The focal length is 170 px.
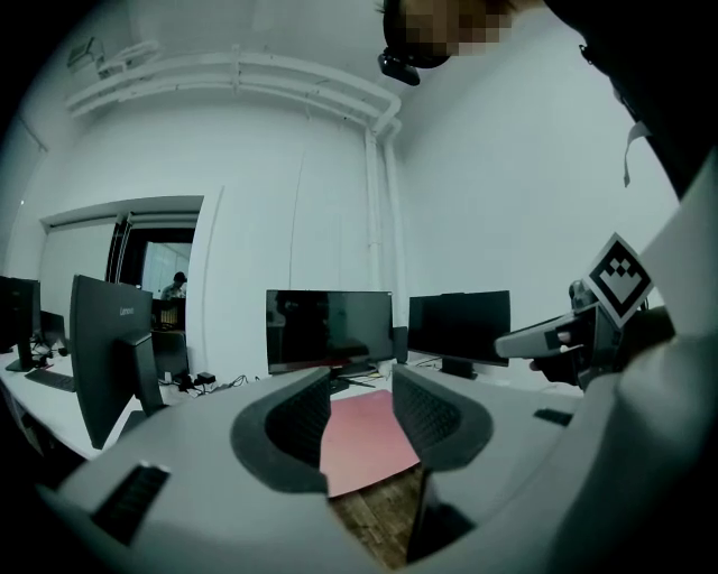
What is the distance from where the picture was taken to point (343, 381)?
2.504 ft

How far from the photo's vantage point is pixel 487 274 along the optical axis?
84.7 cm

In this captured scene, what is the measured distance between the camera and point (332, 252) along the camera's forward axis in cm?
105.0

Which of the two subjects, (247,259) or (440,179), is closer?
(247,259)

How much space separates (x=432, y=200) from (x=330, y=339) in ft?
4.16

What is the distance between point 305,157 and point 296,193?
1.138 feet

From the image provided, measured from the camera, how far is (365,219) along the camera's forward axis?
3.910ft

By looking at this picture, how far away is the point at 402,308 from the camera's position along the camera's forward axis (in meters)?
1.12

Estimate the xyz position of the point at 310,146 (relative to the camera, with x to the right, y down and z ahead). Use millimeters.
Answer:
(-393, -1092, 1056)

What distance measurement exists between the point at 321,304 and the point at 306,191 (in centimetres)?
79.1

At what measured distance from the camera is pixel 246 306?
31.30 inches

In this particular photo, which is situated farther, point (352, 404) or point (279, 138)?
point (279, 138)

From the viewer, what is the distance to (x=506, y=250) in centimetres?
74.7

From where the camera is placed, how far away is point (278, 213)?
3.023 ft

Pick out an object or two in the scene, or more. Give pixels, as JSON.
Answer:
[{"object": "mat", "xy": [365, 446]}]

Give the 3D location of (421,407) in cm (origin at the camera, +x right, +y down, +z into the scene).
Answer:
(2.8, 5.7, 6.7)

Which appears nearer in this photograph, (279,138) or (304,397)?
(304,397)

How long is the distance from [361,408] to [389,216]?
1.28 metres
